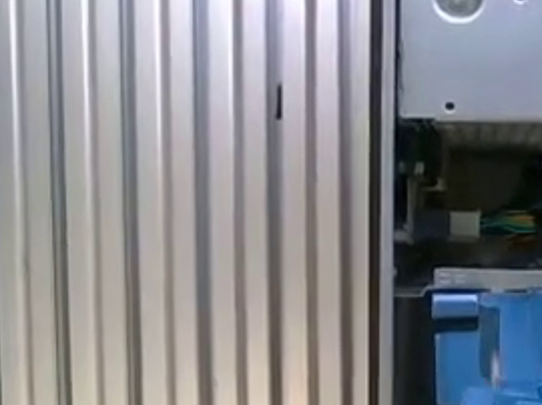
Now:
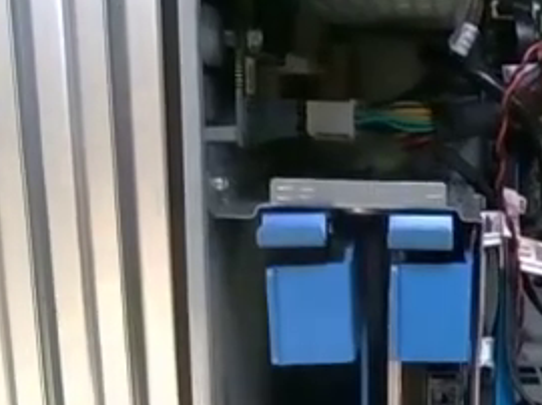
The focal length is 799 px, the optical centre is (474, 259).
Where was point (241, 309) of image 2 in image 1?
[399, 369]
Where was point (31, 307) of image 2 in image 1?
[196, 379]
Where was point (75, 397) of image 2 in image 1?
out of view
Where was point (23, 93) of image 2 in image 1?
[200, 206]
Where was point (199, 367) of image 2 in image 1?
out of view
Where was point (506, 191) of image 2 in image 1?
out of view
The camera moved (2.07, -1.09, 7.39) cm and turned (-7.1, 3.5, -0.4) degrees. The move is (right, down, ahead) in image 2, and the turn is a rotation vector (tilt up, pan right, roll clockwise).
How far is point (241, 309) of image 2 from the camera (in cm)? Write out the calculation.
Match in image 1: (399, 369)
Lens distortion: small
Corrected for the turn = (399, 369) rotated by (7.1, -3.5, 0.4) degrees = (350, 269)
Parallax in x = 350 − 241 = 109 px
Pixels from centre = 350 − 474 = -124 px
Depth = (focal length × move right − pixels from centre × move ahead) ÷ parallax = (799 × 2.07 − (-124) × 7.39) ÷ 109 = (1653.93 − (-916.36)) ÷ 109 = 2570.29 ÷ 109 = 23.6 cm
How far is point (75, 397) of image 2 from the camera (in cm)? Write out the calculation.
Match in image 1: out of view, so can't triangulate
Estimated depth ≈ 36.2 cm
